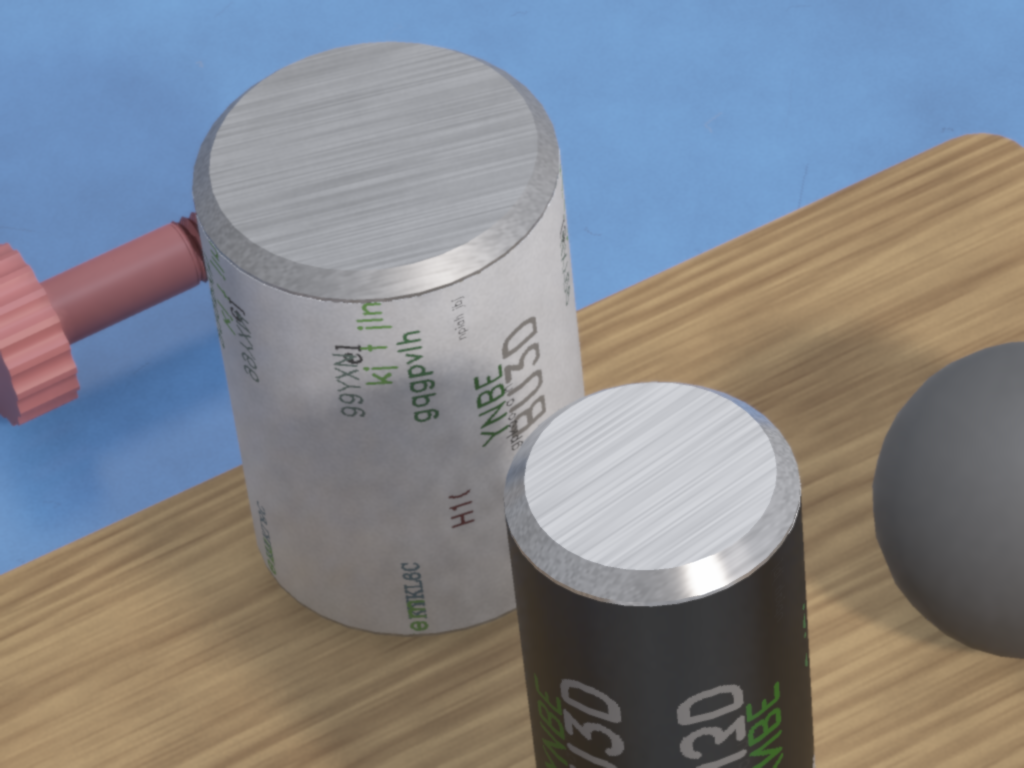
In this picture, how far from the camera is point (290, 53)?
A) 63.7 in
B) 42.6 in
B) 42.6 in
Which is closer to the camera if you compare point (681, 79) and point (923, 497)?
A) point (681, 79)
B) point (923, 497)
B) point (923, 497)
is point (914, 547) closer than 15 in to the camera
A) No
B) Yes
A) No
Estimate how far from the lens point (401, 381) is.
A) 22.2 in
B) 35.0 in
B) 35.0 in
